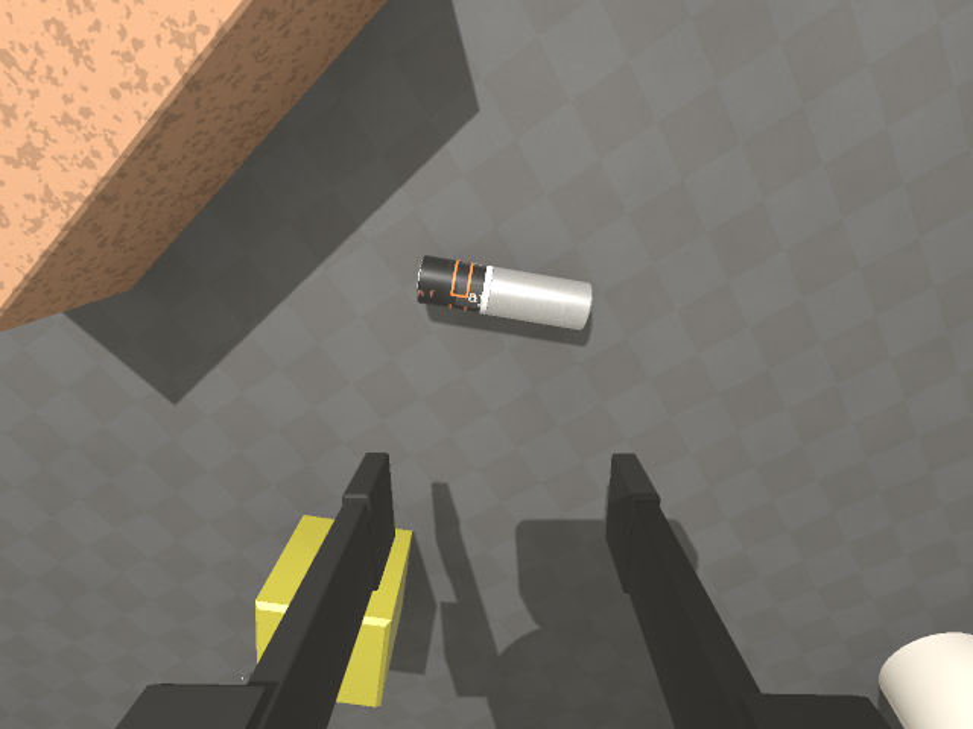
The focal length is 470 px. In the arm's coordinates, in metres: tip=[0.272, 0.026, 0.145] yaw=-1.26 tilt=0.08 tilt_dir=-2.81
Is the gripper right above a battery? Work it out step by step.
Battery: pixel (503, 292)
Spot straight below the gripper: (499, 411)
Gap right in the image ≈ 0.002 m
Gap up in the image ≈ 0.045 m
Image right, in the arm's axes = (cos(yaw), sin(yaw)) = (cos(-1.26), sin(-1.26)) = (0.306, -0.952)
Image up, in the arm's axes = (-sin(yaw), cos(yaw)) = (0.952, 0.306)
Move = gap right * image right + gap up * image up = 0.002 * (0.306, -0.952) + 0.045 * (0.952, 0.306) = (0.043, 0.012) m
Goal = tip + move = (0.272, 0.026) + (0.043, 0.012) = (0.315, 0.038) m
Length of the move = sqrt(0.043^2 + 0.012^2) = 0.045 m
Lined up (within 0.02 m)? 0.045 >= 0.02, so no
